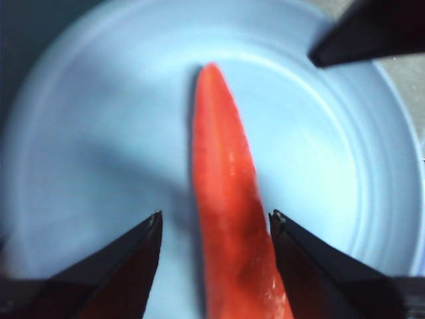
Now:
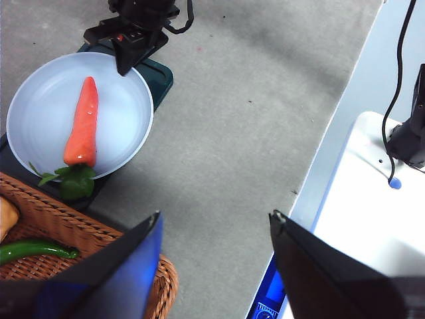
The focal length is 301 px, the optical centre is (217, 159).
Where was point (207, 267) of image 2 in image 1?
out of view
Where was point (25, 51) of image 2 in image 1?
out of view
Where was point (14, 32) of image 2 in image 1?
out of view
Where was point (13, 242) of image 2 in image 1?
out of view
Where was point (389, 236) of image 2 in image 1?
out of view
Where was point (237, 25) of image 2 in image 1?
out of view
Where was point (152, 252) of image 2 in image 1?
on the gripper
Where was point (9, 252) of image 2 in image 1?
out of view
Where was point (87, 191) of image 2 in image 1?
out of view
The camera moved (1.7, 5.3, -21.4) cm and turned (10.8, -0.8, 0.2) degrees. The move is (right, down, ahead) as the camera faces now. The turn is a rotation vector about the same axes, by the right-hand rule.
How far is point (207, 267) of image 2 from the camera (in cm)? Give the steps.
Match in image 1: out of view, so can't triangulate
Estimated depth ~ 38.2 cm
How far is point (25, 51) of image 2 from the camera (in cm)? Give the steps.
Match in image 1: out of view, so can't triangulate
Estimated depth ~ 49.5 cm
